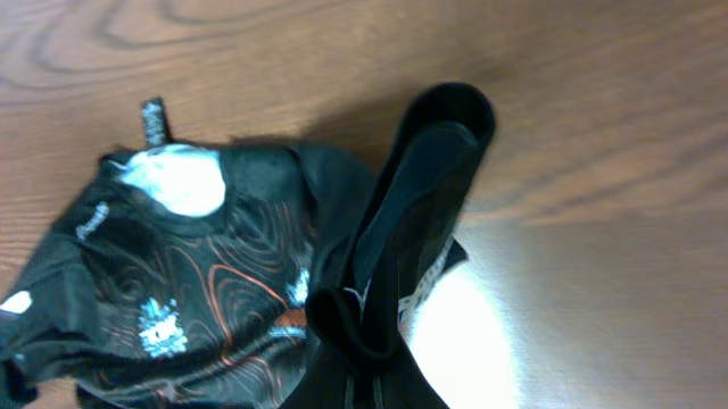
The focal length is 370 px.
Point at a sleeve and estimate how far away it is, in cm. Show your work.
Pixel: (49, 316)
Edge pixels: (48, 233), (48, 378)
Size in the image = 378 - 233 = 145 px
True size ~ 17.9 cm
Depth = focal length * true size / size in the image = 370 * 17.9 / 145 = 45.7 cm
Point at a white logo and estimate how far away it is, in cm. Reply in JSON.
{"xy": [84, 228], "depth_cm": 42.6}
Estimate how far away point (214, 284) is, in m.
0.380
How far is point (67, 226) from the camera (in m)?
0.439
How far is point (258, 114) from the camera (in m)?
0.336
